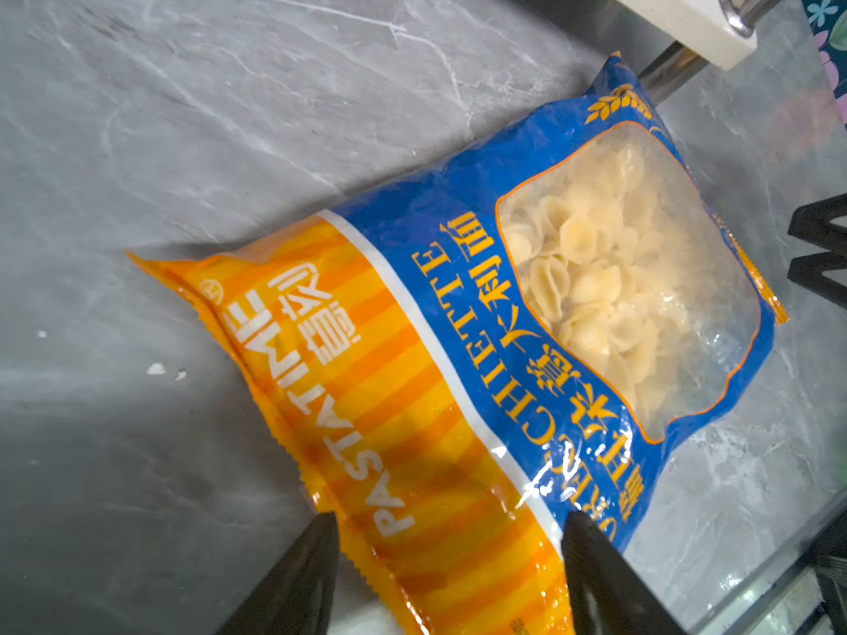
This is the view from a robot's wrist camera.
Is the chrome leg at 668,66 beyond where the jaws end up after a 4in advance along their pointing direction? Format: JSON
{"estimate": true}
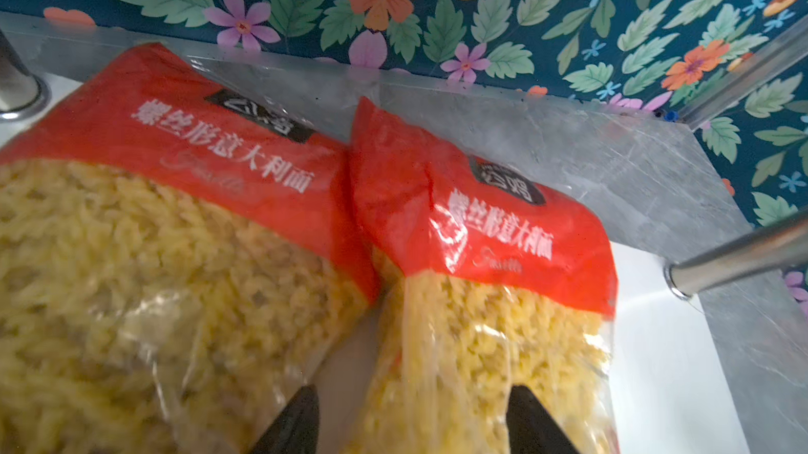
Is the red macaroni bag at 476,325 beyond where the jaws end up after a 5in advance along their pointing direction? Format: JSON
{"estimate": false}
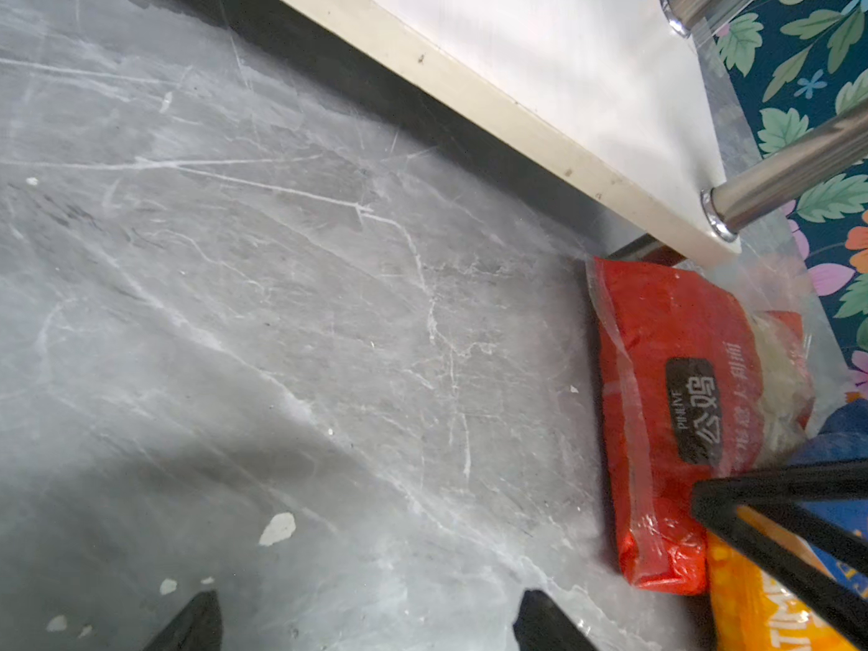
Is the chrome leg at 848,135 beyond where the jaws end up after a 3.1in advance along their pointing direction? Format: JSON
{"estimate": true}
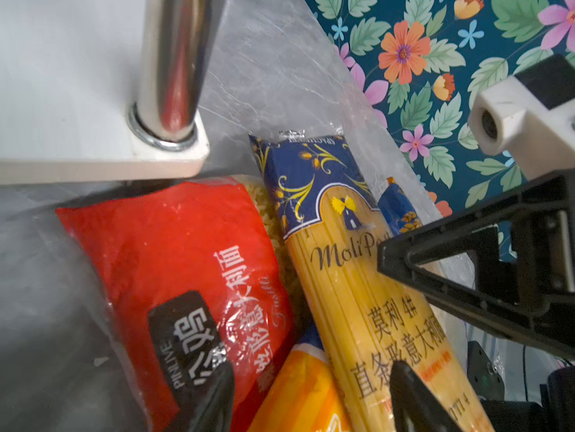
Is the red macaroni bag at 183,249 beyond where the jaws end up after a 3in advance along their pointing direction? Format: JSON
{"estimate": false}
